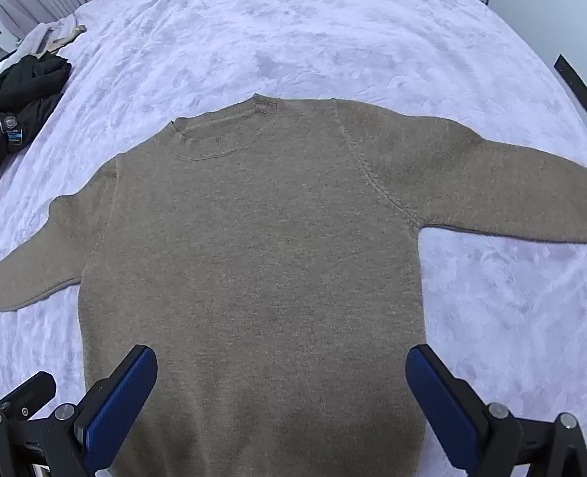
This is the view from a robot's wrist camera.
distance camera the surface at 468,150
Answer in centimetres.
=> 30.2 cm
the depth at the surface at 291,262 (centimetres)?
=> 29.2 cm
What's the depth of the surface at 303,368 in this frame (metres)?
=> 0.253 m
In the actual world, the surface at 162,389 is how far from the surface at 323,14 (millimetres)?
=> 635 mm
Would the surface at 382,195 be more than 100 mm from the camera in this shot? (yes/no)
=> yes
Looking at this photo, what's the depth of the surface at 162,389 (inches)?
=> 10.2 in
